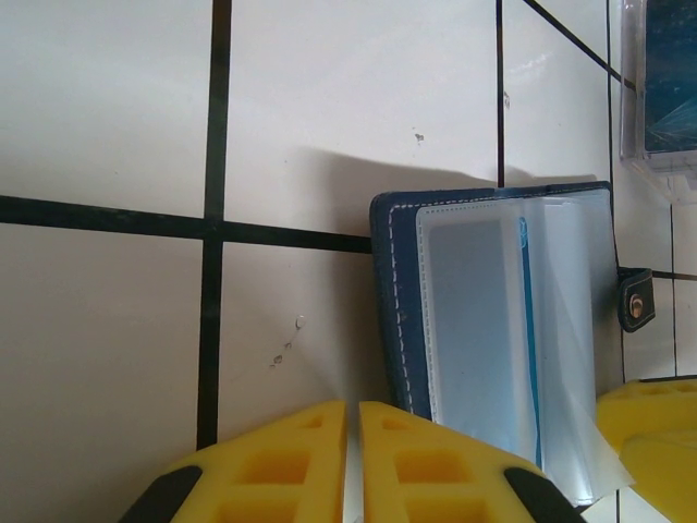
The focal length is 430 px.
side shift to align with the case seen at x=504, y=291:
right 4.3 cm
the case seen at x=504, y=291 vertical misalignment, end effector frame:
up 1.2 cm
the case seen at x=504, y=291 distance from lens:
12.1 cm
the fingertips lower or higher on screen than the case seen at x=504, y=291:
lower
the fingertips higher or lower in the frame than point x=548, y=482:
higher
